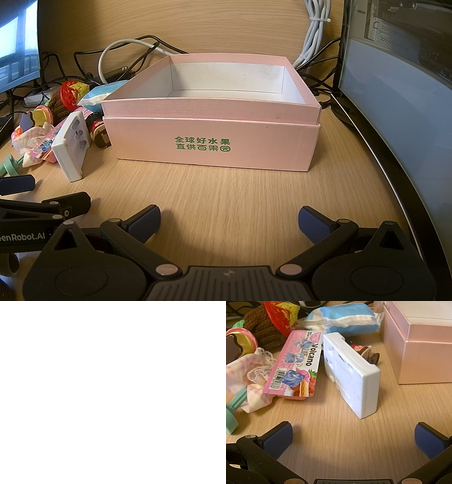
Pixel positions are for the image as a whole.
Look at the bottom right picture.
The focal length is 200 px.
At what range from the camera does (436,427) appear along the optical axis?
0.161 meters

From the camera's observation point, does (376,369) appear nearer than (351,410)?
Yes

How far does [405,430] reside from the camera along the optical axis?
0.536 ft

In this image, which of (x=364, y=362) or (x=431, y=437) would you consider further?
(x=364, y=362)

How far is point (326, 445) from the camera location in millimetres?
158

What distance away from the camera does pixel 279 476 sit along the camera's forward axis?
68 mm

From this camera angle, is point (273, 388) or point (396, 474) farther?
point (273, 388)

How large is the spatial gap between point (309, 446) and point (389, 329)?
6.50 inches

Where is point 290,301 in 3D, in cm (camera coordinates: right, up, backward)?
(-8.3, 15.0, -30.5)

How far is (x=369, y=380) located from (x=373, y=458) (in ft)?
0.200

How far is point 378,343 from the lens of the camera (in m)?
0.272

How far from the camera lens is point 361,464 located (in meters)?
0.144

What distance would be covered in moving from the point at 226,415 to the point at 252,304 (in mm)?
314

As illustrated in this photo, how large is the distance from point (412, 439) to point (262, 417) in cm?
13.7

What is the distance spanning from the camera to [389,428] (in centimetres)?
16.6

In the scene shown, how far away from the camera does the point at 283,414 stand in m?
0.184

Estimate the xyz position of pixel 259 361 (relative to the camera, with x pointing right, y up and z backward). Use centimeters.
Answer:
(-8.9, 3.3, -21.0)

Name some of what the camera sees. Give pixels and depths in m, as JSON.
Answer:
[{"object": "pink Volcano snack packet", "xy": [299, 364], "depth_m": 0.206}, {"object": "white plastic block", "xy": [352, 372], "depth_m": 0.160}, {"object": "blue tissue pack", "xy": [344, 319], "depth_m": 0.220}]
